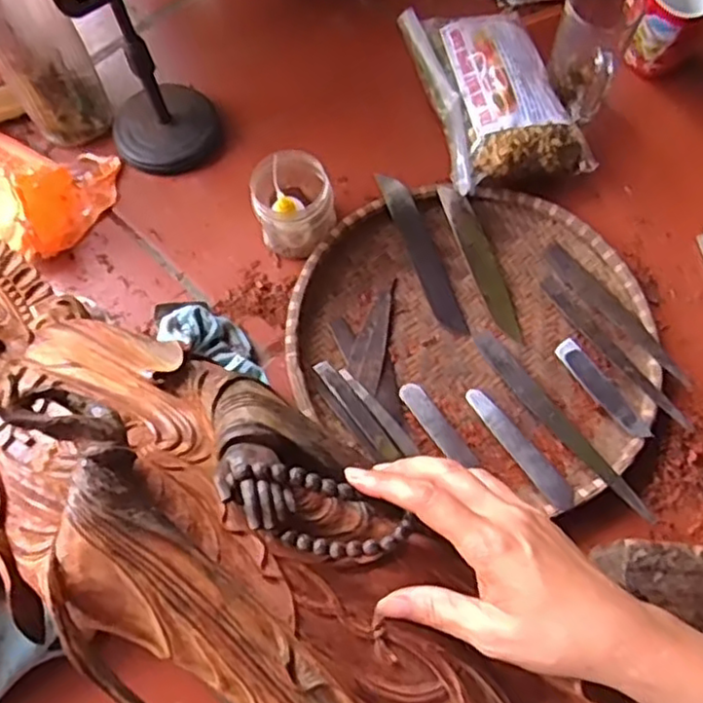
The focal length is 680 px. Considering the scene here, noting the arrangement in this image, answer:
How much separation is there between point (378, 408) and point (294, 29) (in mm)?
497

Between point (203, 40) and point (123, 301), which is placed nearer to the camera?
point (123, 301)

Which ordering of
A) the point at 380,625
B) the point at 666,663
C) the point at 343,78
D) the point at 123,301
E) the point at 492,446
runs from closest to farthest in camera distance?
the point at 666,663
the point at 380,625
the point at 492,446
the point at 123,301
the point at 343,78

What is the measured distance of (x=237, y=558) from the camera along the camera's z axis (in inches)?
13.91

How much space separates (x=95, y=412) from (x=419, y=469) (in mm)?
175

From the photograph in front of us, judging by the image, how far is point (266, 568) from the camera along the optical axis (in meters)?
0.353

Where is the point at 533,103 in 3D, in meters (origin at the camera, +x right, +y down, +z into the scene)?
(0.183, -0.248, 0.677)

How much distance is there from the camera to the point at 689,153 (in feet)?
2.519

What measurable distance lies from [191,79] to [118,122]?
0.131m

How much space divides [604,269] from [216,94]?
1.580 ft

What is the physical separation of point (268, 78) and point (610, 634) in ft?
2.281

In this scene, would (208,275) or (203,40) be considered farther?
(203,40)

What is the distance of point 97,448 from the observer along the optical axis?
328mm

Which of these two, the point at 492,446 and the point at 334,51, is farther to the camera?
the point at 334,51

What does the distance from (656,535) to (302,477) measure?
14.77 inches

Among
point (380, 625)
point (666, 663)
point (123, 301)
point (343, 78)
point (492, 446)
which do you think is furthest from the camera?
point (343, 78)

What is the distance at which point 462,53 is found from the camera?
2.330 ft

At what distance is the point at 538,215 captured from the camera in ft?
2.271

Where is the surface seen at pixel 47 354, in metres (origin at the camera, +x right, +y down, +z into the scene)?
(-0.185, 0.002, 0.416)

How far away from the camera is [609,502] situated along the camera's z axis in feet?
1.864

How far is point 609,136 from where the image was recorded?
0.743m

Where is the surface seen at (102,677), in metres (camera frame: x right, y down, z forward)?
(-0.127, 0.167, 0.348)

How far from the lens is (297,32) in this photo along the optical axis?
32.16 inches
